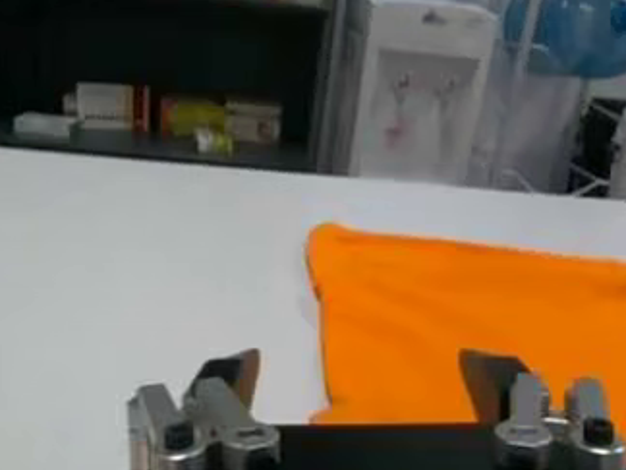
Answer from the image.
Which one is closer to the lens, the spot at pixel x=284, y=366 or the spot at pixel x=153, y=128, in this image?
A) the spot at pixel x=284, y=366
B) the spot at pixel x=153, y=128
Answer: A)
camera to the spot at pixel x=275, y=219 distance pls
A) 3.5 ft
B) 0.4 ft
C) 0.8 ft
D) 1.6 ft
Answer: D)
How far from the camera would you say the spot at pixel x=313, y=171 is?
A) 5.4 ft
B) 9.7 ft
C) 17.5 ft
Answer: A)
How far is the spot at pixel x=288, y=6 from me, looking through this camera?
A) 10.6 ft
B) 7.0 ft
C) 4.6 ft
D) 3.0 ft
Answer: C)
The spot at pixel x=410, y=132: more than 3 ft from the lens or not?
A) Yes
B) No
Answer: A)
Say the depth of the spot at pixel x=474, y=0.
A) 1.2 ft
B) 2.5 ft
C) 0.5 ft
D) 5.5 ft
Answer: D)
